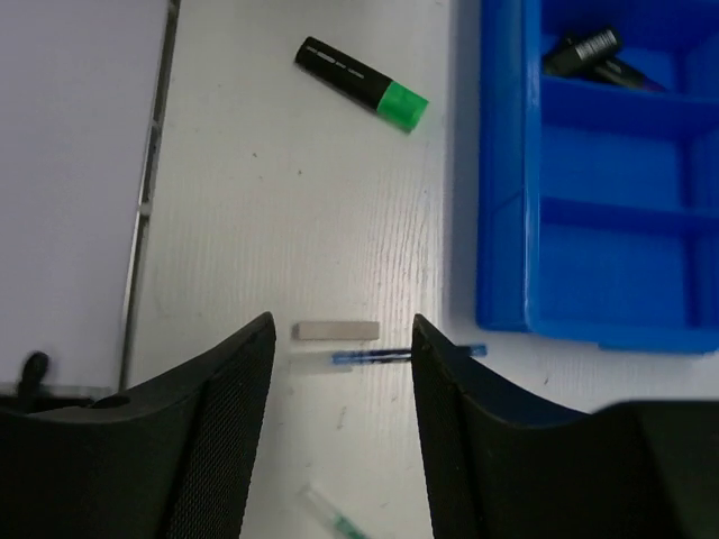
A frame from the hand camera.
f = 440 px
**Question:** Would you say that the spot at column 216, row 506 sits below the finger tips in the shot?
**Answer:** yes

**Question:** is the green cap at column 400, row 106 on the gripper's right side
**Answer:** yes

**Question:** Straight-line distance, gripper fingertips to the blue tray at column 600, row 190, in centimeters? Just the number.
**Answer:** 29.5

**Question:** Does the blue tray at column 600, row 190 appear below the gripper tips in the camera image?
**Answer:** no

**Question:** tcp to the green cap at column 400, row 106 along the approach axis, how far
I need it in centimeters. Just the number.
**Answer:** 22.5

